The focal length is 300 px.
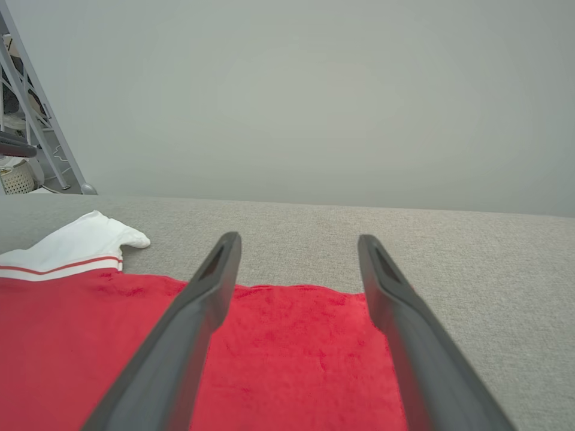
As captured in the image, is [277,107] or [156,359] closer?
[156,359]

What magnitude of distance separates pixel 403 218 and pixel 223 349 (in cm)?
24.1

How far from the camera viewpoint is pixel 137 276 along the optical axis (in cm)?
25.0

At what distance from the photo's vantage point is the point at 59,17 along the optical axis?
471 millimetres

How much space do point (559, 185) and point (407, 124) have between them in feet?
0.88

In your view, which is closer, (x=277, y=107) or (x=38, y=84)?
(x=277, y=107)

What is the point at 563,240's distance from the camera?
29.5 centimetres

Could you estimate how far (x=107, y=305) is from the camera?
229 millimetres

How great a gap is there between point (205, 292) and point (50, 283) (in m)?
0.25

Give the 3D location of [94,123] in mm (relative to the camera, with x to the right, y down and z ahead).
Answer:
(-371, -178, 556)

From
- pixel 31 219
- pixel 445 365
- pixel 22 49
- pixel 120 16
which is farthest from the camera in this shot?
pixel 22 49

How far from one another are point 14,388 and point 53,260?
4.89 inches

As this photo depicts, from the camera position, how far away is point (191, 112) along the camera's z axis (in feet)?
1.65

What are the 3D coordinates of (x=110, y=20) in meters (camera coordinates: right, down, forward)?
(-0.282, -0.311, 0.455)

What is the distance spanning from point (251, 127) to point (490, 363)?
0.44 meters

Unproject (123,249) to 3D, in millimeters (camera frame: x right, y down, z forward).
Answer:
(-171, 36, 305)

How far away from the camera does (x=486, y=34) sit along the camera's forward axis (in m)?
0.37

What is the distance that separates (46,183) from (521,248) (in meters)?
1.60

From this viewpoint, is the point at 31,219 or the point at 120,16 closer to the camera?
the point at 31,219

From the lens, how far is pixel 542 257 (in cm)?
27.0

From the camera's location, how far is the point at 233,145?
51.9 cm

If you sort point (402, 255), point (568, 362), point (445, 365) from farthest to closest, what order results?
point (402, 255) → point (568, 362) → point (445, 365)

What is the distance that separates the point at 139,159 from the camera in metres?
0.58
